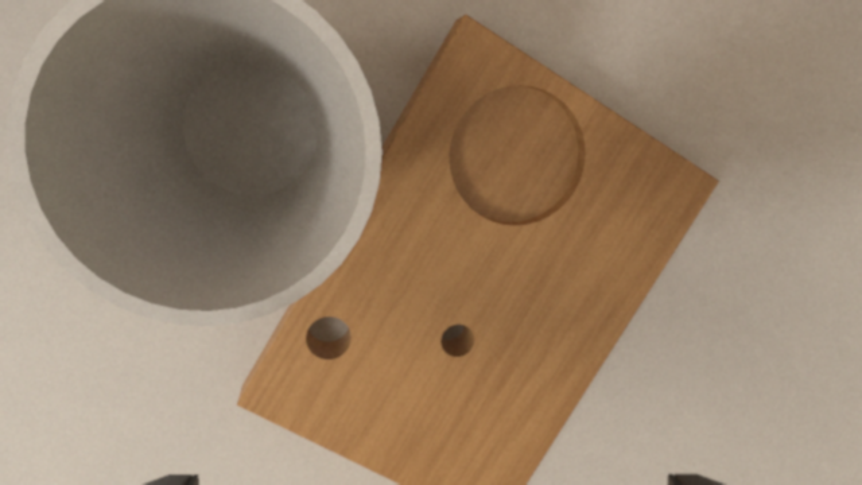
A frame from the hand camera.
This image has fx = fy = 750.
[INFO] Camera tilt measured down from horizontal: 77 degrees
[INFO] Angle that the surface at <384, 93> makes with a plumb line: 90 degrees
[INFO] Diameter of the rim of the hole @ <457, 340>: 1 centimetre
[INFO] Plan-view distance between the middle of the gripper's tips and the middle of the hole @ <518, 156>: 6 centimetres
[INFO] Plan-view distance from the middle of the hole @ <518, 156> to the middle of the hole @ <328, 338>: 8 centimetres
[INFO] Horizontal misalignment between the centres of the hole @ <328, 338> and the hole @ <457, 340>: 4 centimetres
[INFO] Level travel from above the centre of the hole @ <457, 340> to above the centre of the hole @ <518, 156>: 6 centimetres
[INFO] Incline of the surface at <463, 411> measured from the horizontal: 0 degrees
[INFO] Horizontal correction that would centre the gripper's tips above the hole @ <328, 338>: 2 centimetres
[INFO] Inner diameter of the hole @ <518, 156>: 4 centimetres
